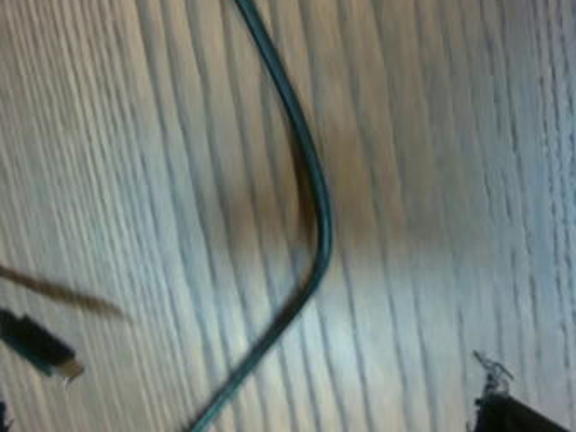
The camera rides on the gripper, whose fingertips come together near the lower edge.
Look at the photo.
Q: Exercise: find the lateral displacement from the fingertips to the small plug located at (47, 354). [inches]
A: 2.8 to the left
Q: how far ahead along the gripper direction is the small plug located at (47, 354)
[inches] Digits only.
A: 3.5
